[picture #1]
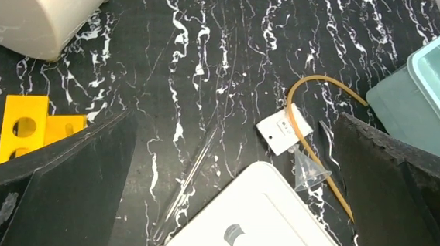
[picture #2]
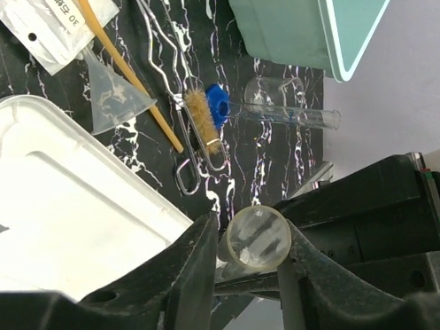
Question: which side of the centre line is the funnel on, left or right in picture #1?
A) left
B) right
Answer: B

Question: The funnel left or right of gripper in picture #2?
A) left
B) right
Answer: A

